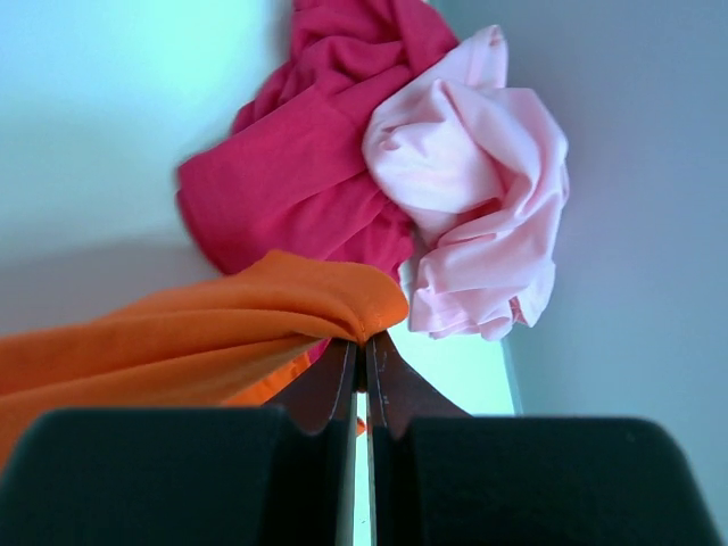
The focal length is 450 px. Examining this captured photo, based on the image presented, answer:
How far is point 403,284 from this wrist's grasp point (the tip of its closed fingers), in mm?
274

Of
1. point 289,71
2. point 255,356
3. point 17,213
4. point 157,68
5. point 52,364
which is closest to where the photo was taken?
point 255,356

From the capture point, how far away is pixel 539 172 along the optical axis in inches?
11.96

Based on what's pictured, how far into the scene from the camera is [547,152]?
0.308 metres

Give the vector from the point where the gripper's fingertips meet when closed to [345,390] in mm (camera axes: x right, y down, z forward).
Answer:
(-3, 5, -60)

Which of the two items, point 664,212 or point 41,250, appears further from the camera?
point 664,212

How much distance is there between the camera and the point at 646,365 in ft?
1.443

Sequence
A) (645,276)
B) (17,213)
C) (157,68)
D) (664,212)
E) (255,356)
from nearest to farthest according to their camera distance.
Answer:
(255,356) → (17,213) → (157,68) → (664,212) → (645,276)

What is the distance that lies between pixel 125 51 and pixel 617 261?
1.474 feet

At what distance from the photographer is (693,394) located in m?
0.413

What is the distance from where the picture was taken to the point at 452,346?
18.24 inches

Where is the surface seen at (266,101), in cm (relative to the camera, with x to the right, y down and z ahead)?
(-7.4, -13.3, 33.1)

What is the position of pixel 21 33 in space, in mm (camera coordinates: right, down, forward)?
(-204, -145, 261)

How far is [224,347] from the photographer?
14.5cm

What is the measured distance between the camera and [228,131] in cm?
33.0

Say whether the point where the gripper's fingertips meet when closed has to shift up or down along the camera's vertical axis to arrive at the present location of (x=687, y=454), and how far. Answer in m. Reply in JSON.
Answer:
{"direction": "down", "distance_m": 0.155}

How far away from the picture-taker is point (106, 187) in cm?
28.6

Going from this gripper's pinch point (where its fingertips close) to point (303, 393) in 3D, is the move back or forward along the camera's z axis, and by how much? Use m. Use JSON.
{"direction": "back", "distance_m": 0.062}

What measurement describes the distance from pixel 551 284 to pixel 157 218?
0.371 meters

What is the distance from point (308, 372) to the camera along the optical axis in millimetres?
100

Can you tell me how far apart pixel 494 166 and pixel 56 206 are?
29.5 cm

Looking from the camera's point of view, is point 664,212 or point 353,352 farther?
point 664,212

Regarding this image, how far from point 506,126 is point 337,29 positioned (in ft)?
0.479

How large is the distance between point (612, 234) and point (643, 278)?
1.94 inches

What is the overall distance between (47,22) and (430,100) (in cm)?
24.4

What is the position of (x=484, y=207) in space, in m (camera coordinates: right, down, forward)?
(0.096, -0.058, 0.360)

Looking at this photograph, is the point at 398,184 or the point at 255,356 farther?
the point at 398,184
